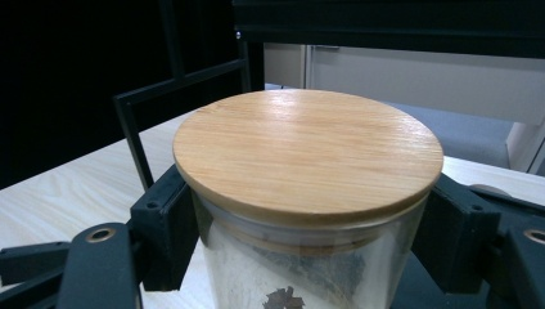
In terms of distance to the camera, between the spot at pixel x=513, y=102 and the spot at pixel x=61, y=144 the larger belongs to the spot at pixel x=513, y=102.
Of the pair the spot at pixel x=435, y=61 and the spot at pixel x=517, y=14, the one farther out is the spot at pixel x=435, y=61.
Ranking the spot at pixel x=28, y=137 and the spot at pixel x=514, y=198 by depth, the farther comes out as the spot at pixel x=28, y=137.
